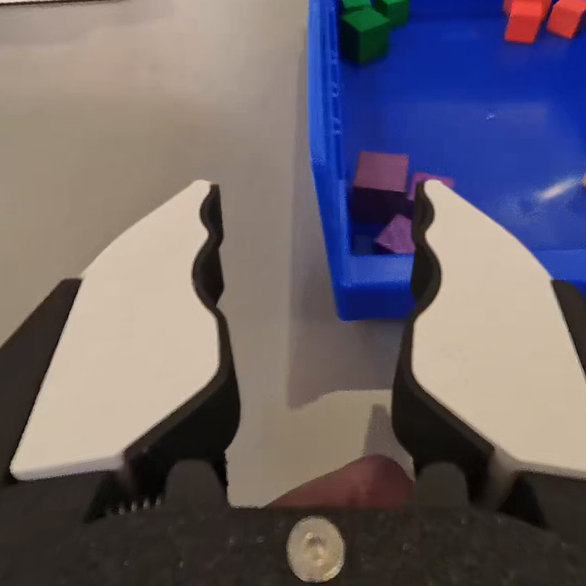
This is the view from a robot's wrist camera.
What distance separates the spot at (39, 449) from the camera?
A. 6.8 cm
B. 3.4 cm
A
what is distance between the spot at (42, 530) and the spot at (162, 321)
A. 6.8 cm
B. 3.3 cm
B
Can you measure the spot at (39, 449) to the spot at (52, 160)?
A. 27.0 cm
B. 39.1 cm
A
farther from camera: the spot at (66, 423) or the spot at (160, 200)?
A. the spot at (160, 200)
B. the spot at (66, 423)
A
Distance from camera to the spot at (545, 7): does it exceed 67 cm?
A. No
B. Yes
A
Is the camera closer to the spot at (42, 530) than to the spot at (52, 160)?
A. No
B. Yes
B
